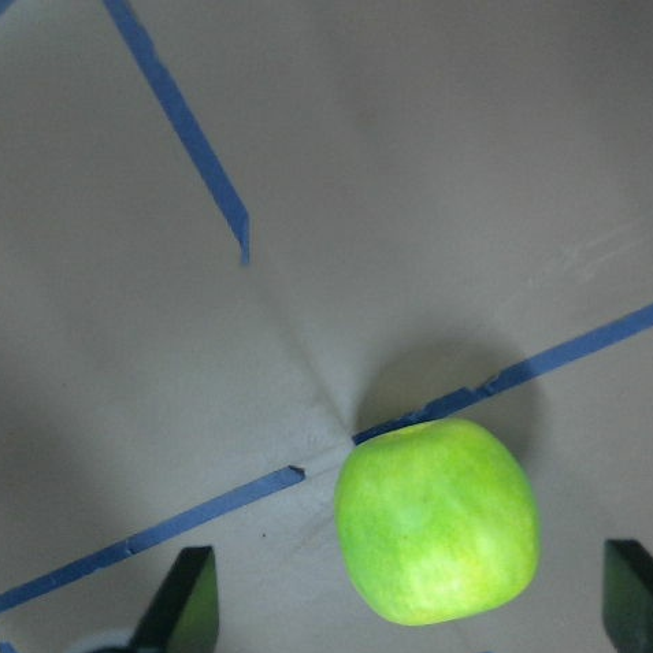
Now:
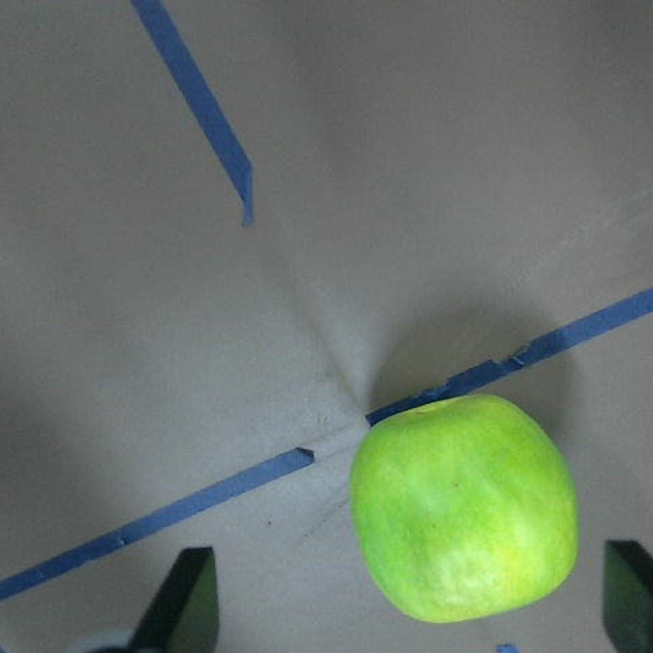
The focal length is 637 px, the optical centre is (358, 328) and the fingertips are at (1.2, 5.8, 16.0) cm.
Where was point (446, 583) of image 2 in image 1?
[417, 589]
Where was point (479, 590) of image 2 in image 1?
[446, 595]
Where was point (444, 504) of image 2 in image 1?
[414, 517]
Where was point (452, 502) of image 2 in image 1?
[421, 516]
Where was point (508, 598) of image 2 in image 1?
[472, 603]
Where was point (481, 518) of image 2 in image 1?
[447, 530]
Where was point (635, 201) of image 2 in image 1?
[593, 246]
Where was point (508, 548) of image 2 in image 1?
[471, 557]
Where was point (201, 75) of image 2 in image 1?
[205, 137]
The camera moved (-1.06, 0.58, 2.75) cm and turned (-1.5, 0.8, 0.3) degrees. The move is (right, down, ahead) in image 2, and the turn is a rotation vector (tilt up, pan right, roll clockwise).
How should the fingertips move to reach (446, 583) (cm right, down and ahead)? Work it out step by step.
In image 1: (417, 589)
Lens distortion: small
With the camera's turn undone = (417, 589) rotated by (1.5, -0.8, -0.3) degrees = (409, 569)
Parallax in x = 409 - 446 = -37 px
Pixels from centre = 409 - 358 = 51 px
Depth = (focal length * move right - pixels from centre * move ahead) / parallax = (637 * (-1.06) - 51 * 2.75) / (-37) = (-675.22 - 140.25) / (-37) = -815.47 / (-37) = 22.0 cm
Right of the camera = (x - centre x) * depth / focal length = (446 - 358) * 22.0 / 637 = 3.0 cm
Down from the camera = (y - centre y) * depth / focal length = (583 - 328) * 22.0 / 637 = 8.8 cm
From the fingertips = (right, down, depth) - fingertips = (3.0, 8.8, 22.0) - (1.2, 5.8, 16.0) = (1.8, 3.0, 6.0) cm
Is that point where the fingertips would close? no
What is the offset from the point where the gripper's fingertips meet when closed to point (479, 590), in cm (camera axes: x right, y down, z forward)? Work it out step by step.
In image 1: (446, 595)
Lens distortion: small
With the camera's turn undone = (446, 595) rotated by (1.5, -0.8, -0.3) degrees = (437, 575)
Parallax in x = 437 - 479 = -42 px
Pixels from centre = 437 - 358 = 79 px
Depth = (focal length * move right - pixels from centre * move ahead) / parallax = (637 * (-1.06) - 79 * 2.75) / (-42) = (-675.22 - 217.25) / (-42) = -892.47 / (-42) = 21.2 cm
Right of the camera = (x - centre x) * depth / focal length = (479 - 358) * 21.2 / 637 = 4.0 cm
Down from the camera = (y - centre y) * depth / focal length = (590 - 328) * 21.2 / 637 = 8.7 cm
From the fingertips = (right, down, depth) - fingertips = (4.0, 8.7, 21.2) - (1.2, 5.8, 16.0) = (2.8, 2.9, 5.2) cm
Is that point where the fingertips would close? no
